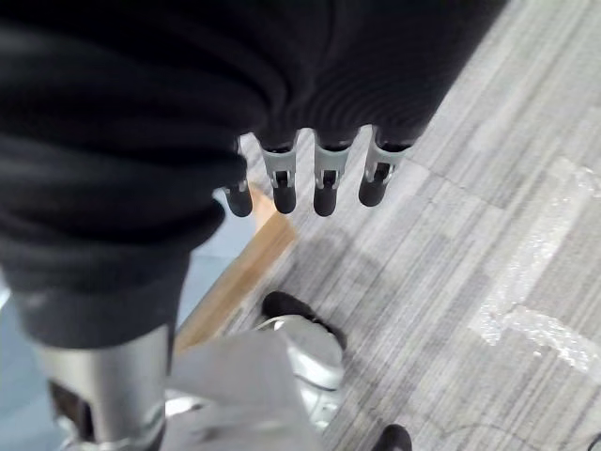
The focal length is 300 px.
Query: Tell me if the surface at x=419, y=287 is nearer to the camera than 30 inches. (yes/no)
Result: Yes
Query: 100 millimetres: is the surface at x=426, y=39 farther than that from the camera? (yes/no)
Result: No
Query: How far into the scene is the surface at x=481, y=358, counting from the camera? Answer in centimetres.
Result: 53.1
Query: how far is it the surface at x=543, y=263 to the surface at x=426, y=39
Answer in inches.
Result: 26.6
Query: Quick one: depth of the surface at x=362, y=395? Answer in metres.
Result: 0.556
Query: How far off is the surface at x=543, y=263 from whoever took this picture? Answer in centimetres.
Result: 55.3
